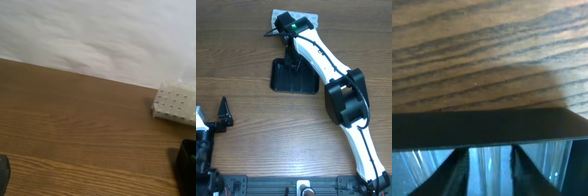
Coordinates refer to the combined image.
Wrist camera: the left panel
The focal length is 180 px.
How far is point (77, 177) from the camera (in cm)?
28.5
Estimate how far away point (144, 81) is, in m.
0.638
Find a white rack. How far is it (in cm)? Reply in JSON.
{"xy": [188, 105], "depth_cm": 46.3}
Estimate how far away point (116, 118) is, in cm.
44.7
